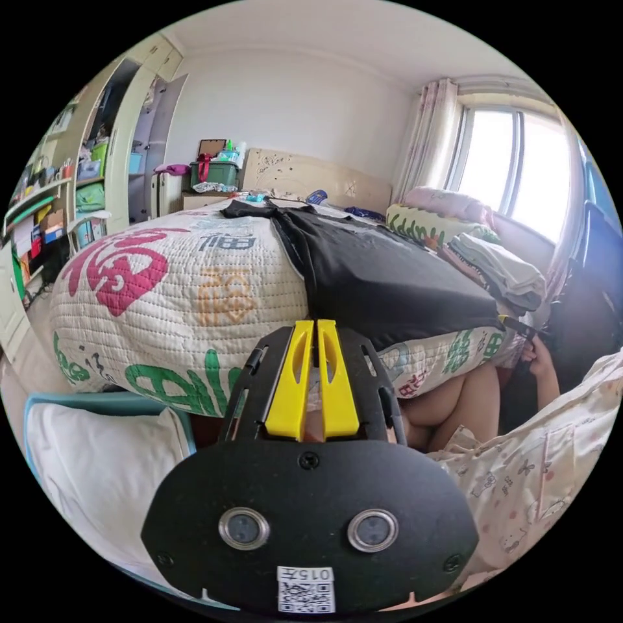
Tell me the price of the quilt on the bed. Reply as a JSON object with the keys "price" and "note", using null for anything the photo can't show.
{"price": null, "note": "The price of the quilt can't be told from the photo."}
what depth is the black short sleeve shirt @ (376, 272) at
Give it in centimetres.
27.5
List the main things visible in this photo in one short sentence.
A bed with a patterned quilt, a black garment, folded fabrics, a window with curtains, shelves, a cabinet, a person's legs and hand, and a gripper with yellow fingers are visible.
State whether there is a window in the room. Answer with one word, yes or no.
Yes
